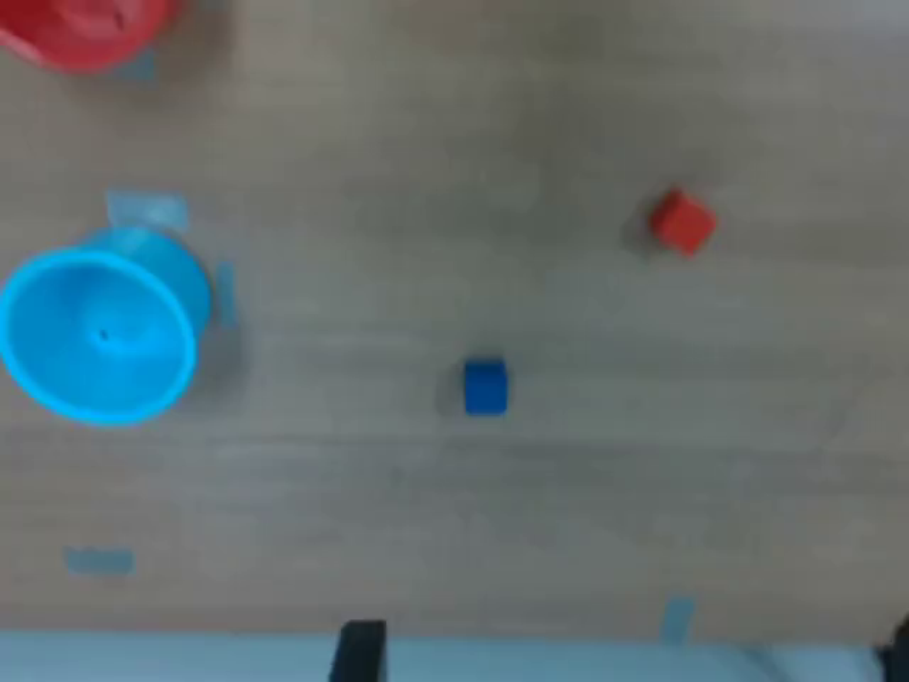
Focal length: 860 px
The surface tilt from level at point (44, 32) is 90°.
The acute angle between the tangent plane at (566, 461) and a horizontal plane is 0°.
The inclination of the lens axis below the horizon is 66°.
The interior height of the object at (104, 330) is 7 centimeters.
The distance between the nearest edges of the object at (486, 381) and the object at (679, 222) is 12 centimeters.
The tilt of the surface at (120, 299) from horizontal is 1°.
